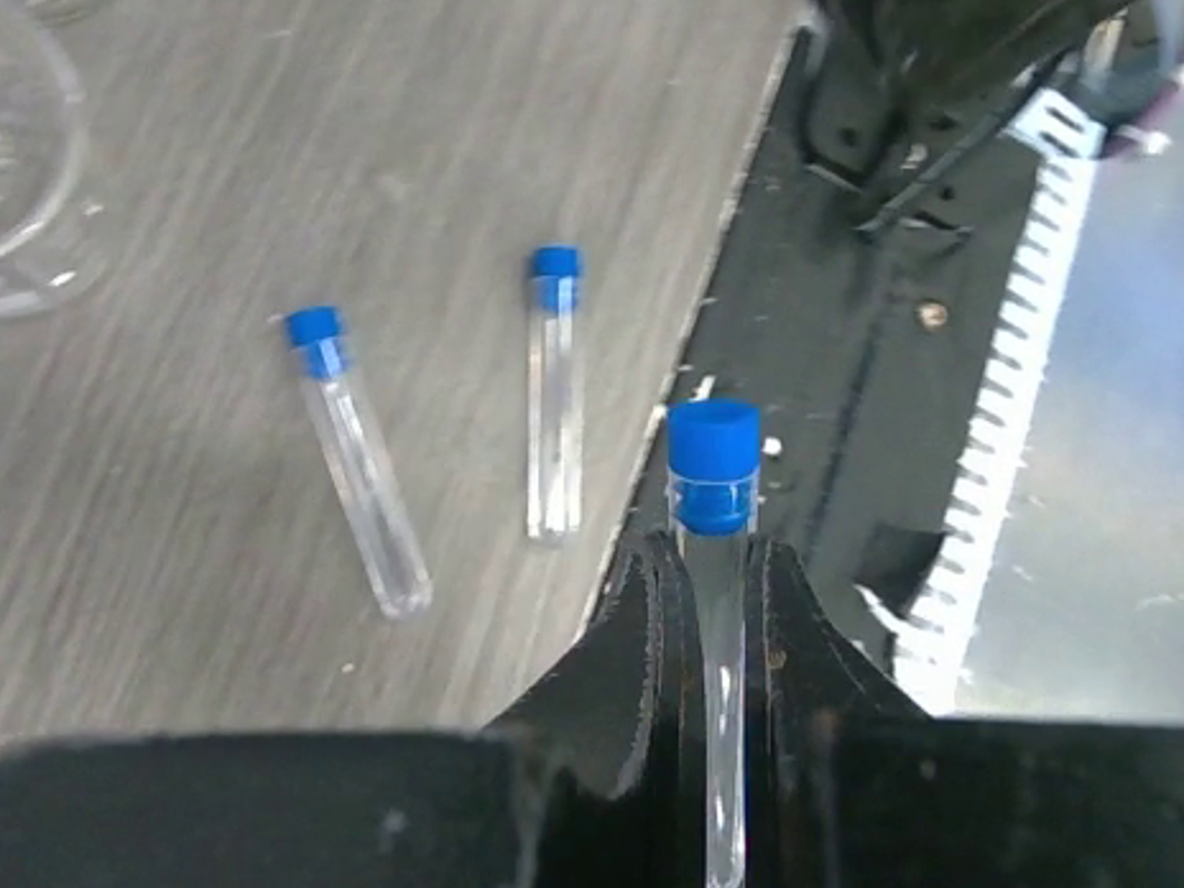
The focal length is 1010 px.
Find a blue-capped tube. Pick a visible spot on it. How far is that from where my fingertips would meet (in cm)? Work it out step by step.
Where the fingertips would meet: at (719, 557), depth ≈ 14.9 cm
Blue-capped tube: at (345, 427), depth ≈ 26.4 cm
Ahead = object depth − fingertip depth = 26.4 − 14.9 = 11.5 cm
Right of the fingertips ≈ -10.1 cm
Down from the fingertips ≈ -2.0 cm
Total distance = √(ahead² + right² + down²) = √(11.5² + (-10.1)² + (-2.0)²) = 15.4 cm
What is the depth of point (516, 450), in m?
0.283
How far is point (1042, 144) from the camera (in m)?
0.368
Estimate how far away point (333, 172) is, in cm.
26.6
